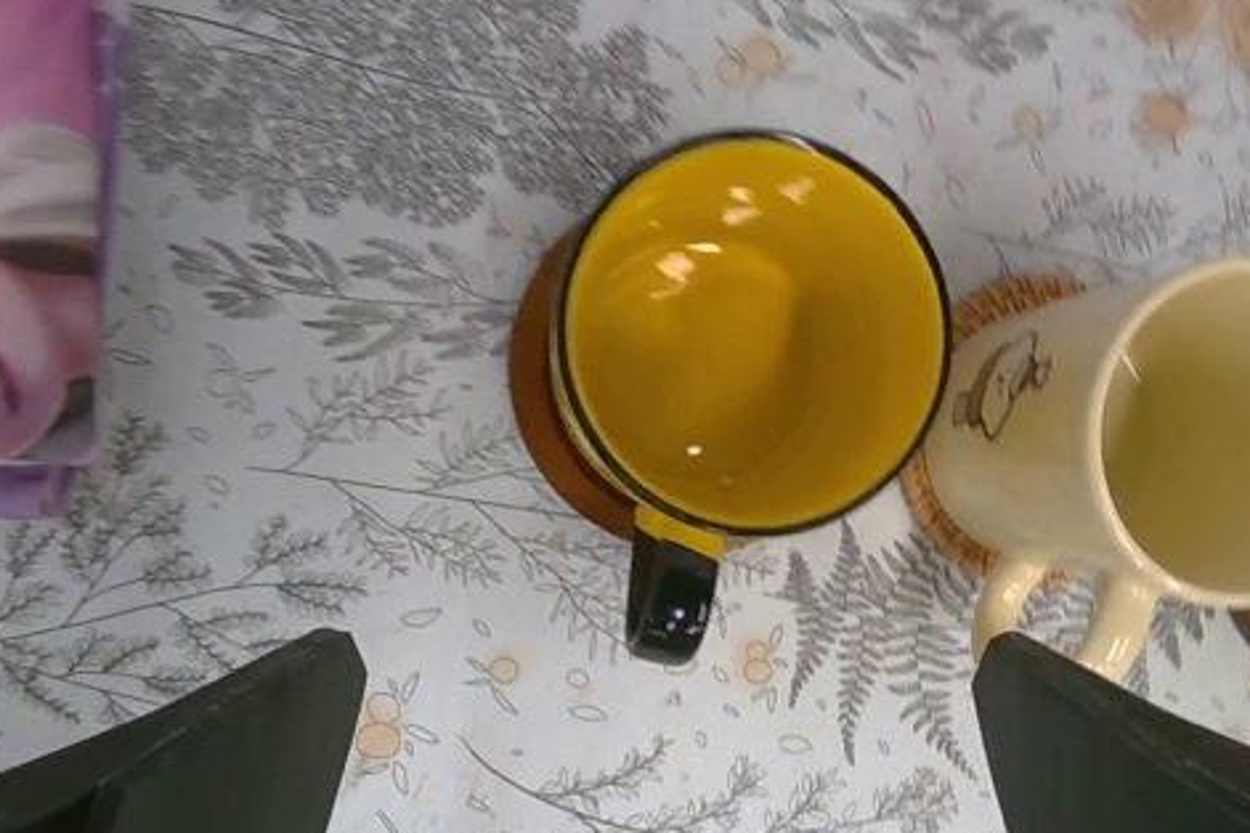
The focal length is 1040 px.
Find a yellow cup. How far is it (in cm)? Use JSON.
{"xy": [752, 306], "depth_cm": 30.9}
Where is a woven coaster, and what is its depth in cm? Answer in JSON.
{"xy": [993, 301], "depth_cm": 32.4}
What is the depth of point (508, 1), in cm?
30.0
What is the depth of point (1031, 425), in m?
0.253
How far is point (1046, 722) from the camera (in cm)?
12.6
